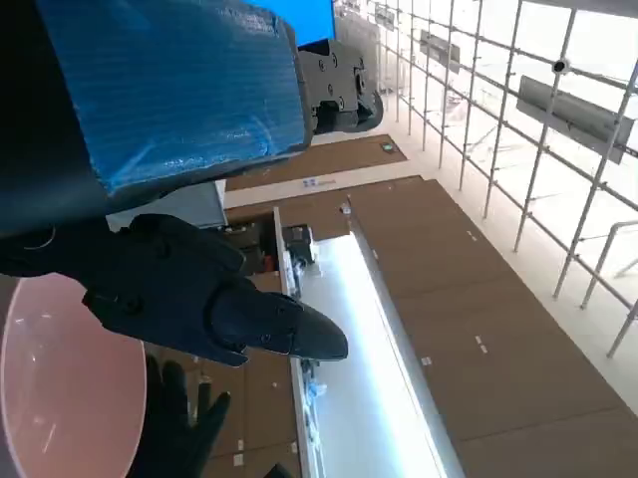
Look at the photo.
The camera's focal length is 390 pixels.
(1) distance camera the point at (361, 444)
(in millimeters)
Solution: 2044 mm
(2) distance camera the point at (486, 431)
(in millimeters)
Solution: 1806 mm
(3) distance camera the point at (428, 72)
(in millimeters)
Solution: 4216 mm
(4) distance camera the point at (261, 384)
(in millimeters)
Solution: 2181 mm
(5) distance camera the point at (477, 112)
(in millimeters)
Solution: 3661 mm
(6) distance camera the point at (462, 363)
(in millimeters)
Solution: 2107 mm
